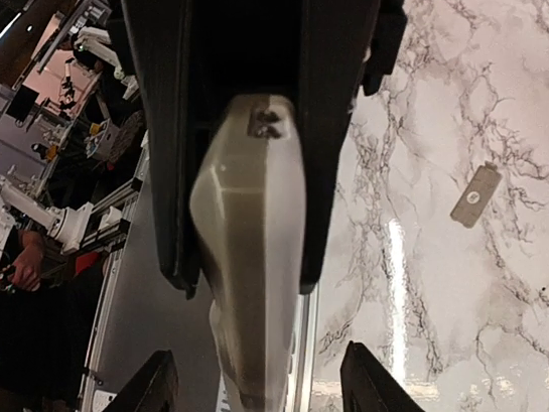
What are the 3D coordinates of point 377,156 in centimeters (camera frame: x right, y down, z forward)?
(11.1, -5.2, 36.1)

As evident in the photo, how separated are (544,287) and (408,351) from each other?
0.119 meters

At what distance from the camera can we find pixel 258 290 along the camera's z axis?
65 millimetres

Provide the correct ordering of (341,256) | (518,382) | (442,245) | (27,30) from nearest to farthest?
(518,382) → (442,245) → (341,256) → (27,30)

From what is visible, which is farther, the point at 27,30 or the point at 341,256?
the point at 27,30

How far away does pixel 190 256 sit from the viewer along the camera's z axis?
0.232 feet

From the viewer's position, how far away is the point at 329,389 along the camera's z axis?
28.3 centimetres

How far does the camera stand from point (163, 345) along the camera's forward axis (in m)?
0.468

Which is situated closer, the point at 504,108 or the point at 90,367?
the point at 504,108

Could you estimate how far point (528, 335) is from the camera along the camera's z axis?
19.4 centimetres

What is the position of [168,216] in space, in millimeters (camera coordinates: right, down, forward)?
(-21, 2, 68)

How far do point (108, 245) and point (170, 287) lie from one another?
1.183ft

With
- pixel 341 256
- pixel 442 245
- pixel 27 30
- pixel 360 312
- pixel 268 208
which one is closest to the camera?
pixel 268 208

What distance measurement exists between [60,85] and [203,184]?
150.86 inches

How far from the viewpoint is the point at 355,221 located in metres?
0.348

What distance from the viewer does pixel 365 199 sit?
349mm

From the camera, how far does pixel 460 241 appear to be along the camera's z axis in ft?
0.863

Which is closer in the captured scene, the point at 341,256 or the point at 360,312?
the point at 360,312

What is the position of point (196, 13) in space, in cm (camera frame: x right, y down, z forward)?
(-1.9, -4.8, 7.6)

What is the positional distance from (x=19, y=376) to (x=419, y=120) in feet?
3.449

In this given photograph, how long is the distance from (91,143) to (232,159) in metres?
2.522

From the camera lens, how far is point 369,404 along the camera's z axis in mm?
73

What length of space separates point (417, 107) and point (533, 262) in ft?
0.676
